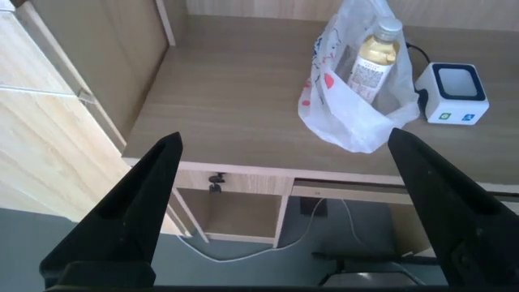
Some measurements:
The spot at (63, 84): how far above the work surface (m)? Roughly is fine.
0.13
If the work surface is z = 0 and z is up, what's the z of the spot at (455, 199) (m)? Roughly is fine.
0.32
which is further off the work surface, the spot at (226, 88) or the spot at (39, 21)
spot at (39, 21)
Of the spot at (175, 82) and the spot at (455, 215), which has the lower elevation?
spot at (175, 82)
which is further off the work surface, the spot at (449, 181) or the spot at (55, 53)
spot at (449, 181)
